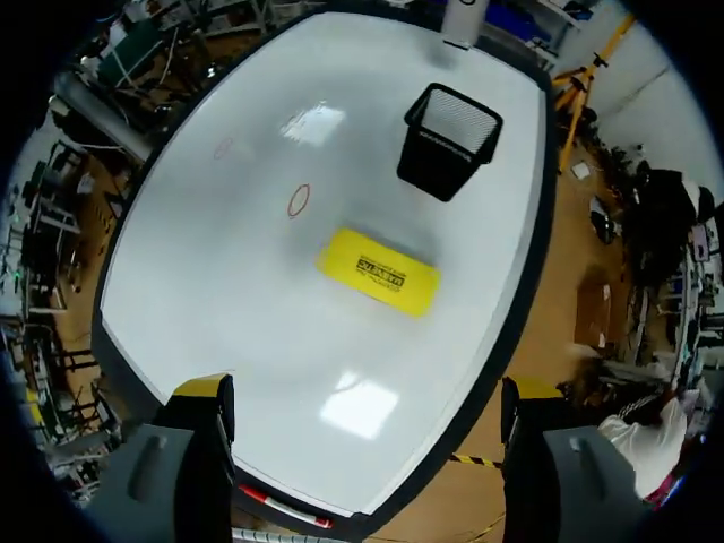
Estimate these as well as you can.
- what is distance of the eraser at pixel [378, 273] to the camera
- Approx. 219 millimeters
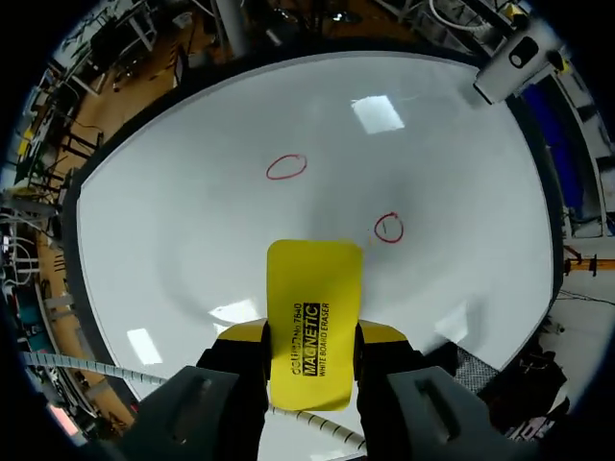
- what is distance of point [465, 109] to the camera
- Approx. 200 millimeters
